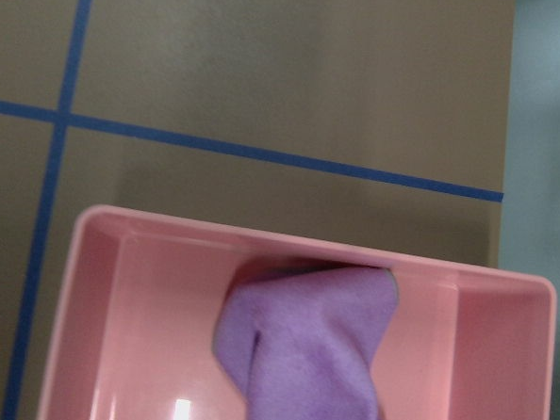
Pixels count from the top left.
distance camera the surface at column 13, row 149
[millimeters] 341 mm
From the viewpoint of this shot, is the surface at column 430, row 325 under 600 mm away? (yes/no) Yes
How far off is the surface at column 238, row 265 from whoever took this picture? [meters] 0.364 m
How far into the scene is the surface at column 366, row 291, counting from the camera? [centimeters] 33.4 cm
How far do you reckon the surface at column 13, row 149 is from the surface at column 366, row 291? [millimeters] 294 mm
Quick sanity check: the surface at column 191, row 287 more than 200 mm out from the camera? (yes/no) Yes
